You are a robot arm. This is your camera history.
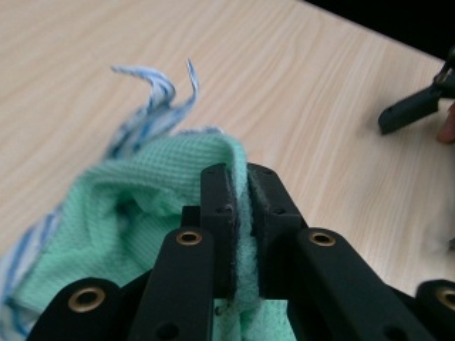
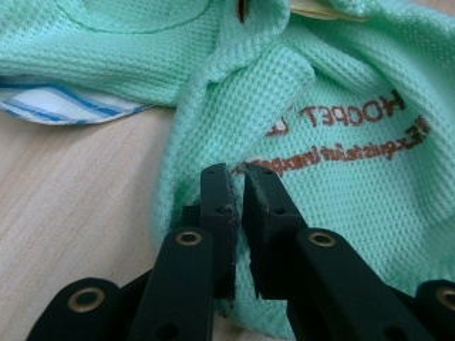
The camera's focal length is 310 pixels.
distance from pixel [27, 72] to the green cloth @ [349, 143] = 12 cm
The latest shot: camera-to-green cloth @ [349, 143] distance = 11 cm
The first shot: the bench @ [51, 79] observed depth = 22 cm
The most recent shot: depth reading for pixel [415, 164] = 11 cm
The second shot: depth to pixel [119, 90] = 12 cm
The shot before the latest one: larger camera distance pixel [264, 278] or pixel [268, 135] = pixel [268, 135]
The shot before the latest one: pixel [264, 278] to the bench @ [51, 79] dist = 22 cm
